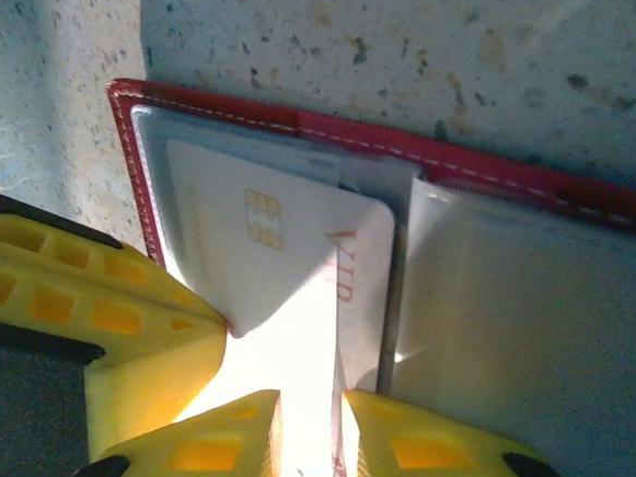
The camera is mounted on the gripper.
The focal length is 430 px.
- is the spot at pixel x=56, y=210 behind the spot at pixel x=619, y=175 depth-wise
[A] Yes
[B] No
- A
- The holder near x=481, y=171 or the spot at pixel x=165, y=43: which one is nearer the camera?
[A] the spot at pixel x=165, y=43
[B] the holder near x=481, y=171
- B
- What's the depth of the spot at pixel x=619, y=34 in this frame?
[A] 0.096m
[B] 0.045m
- B
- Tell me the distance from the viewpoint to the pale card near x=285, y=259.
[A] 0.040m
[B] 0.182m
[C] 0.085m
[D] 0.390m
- C
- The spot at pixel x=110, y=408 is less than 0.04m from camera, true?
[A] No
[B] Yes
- A
